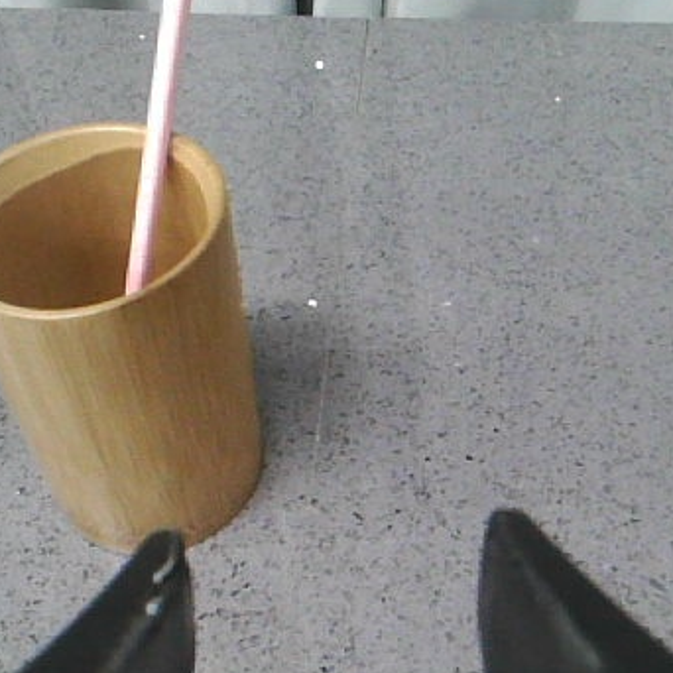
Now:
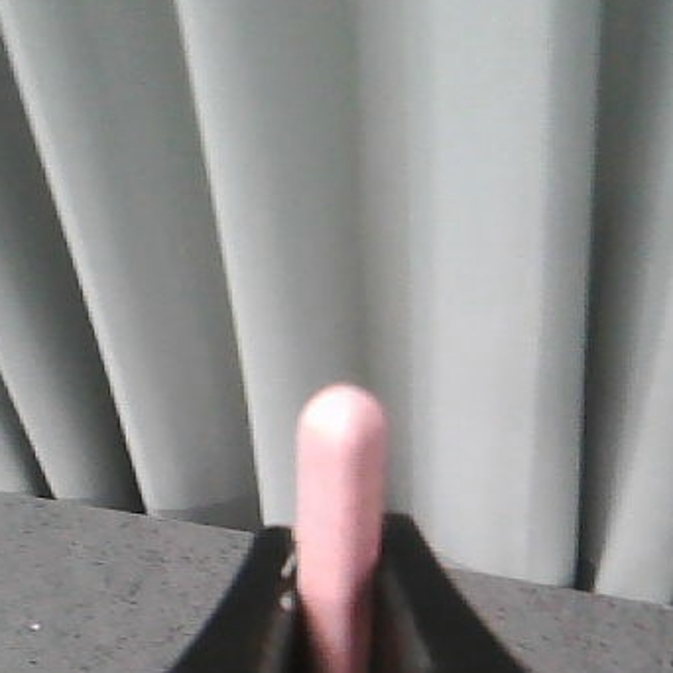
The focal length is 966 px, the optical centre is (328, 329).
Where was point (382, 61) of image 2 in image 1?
out of view
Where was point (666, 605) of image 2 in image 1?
[373, 15]
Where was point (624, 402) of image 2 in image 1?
out of view
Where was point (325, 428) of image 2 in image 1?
out of view
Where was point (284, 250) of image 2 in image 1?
out of view
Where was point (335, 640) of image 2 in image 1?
moved
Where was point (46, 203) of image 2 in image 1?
out of view
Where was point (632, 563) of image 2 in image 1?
out of view
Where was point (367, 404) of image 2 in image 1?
out of view
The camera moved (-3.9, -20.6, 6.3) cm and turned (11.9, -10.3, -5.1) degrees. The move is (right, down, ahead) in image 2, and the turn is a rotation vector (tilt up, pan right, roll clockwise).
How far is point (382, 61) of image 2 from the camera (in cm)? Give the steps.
Match in image 1: out of view, so can't triangulate
Depth ≈ 42.6 cm
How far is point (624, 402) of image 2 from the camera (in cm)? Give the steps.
Match in image 1: out of view, so can't triangulate
Depth ≈ 47.8 cm
